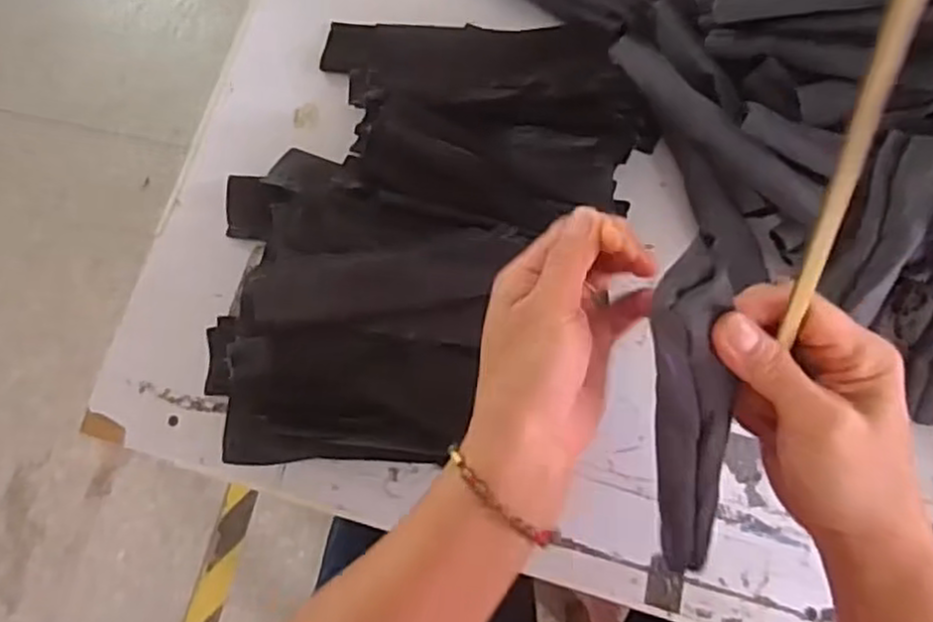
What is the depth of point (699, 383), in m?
0.342
